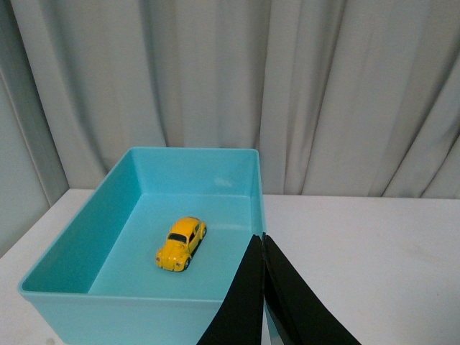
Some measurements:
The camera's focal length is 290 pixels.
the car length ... 8.9 cm
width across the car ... 4.7 cm
